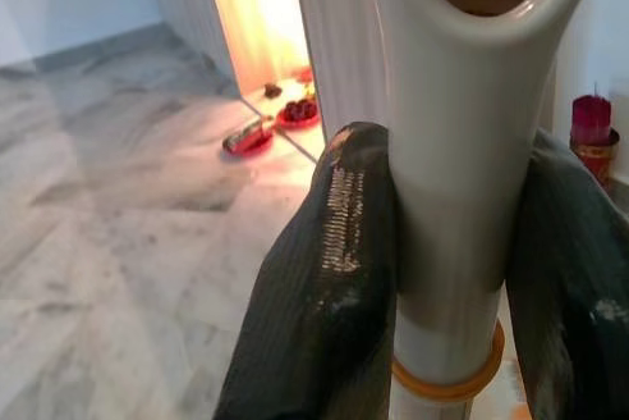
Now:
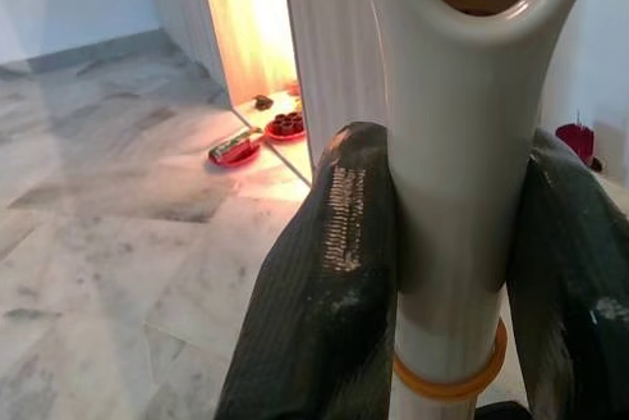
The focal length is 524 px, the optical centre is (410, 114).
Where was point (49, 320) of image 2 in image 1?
[81, 313]
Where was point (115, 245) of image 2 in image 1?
[138, 237]
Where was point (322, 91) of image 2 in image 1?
[337, 75]
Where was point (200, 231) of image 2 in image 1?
[220, 219]
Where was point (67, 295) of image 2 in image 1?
[95, 287]
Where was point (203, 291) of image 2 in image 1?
[230, 278]
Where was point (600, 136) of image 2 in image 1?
[617, 106]
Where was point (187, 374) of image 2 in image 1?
[221, 358]
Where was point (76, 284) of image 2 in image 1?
[103, 277]
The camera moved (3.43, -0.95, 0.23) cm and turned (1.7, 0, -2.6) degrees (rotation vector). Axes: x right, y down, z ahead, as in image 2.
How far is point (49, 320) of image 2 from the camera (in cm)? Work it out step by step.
In image 1: (81, 313)
Lens distortion: small
With the camera's turn undone = (81, 313) rotated by (-1.7, 0, 2.6) degrees = (68, 316)
Parallax in x = 68 − 49 = 19 px
Pixels from centre = 68 − 410 = -342 px
Depth = (focal length × move right − pixels from centre × move ahead) / parallax = (524 × 3.43 − (-342) × 0.23) / 19 = (1797.32 − (-78.66)) / 19 = 1875.98 / 19 = 98.7 cm
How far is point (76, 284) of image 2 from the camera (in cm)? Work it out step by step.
In image 1: (103, 277)
Lens distortion: small
With the camera's turn undone = (103, 277) rotated by (-1.7, 0, 2.6) degrees = (93, 280)
Parallax in x = 93 − 76 = 17 px
Pixels from centre = 93 − 410 = -317 px
Depth = (focal length × move right − pixels from centre × move ahead) / parallax = (524 × 3.43 − (-317) × 0.23) / 17 = (1797.32 − (-72.91)) / 17 = 1870.23 / 17 = 110.0 cm
